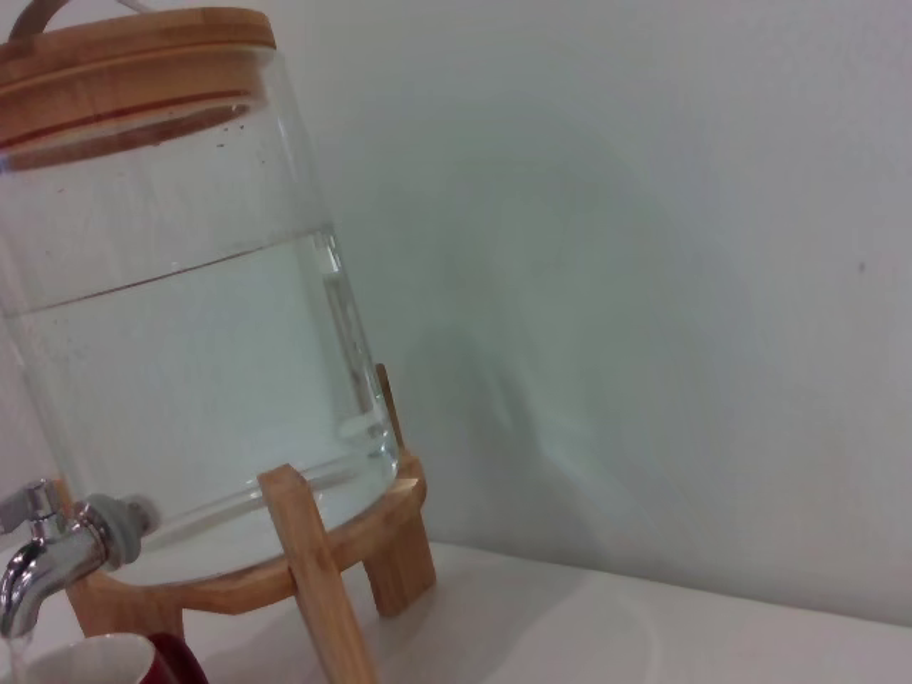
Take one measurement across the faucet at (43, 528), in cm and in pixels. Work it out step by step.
Real size ≈ 4.3 cm
Edges: (18, 491), (77, 578)
Size in pixels = √((77 - 18)² + (578 - 491)²) = 105 px
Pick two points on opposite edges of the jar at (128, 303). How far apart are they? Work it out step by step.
Real size ≈ 14.0 cm
Edges: (13, 337), (337, 242)
Size in pixels = √((337 - 13)² + (337 - 242)²) = 338 px
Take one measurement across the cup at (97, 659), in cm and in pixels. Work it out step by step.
Real size ≈ 6.7 cm
Edges: (37, 659), (194, 659)
Size in pixels = 194 - 37 = 157 px
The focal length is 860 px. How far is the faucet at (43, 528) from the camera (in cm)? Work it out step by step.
Depth = focal length · real size / size in pixels = 860 · 4.3 / 105 = 35.2 cm
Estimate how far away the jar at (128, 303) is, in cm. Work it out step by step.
Depth = focal length · real size / size in pixels = 860 · 14.0 / 338 = 35.6 cm
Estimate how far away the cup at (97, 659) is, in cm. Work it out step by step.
Depth = focal length · real size / size in pixels = 860 · 6.7 / 157 = 36.7 cm
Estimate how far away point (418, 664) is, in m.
0.457
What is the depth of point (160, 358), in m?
0.348
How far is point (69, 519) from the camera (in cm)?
35.8
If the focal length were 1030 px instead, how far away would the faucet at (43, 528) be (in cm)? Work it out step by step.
Depth = focal length · real size / size in pixels = 1030 · 4.3 / 105 = 42.2 cm
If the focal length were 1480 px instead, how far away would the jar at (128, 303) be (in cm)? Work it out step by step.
Depth = focal length · real size / size in pixels = 1480 · 14.0 / 338 = 61.3 cm
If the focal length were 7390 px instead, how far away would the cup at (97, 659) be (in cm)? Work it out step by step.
Depth = focal length · real size / size in pixels = 7390 · 6.7 / 157 = 315.4 cm
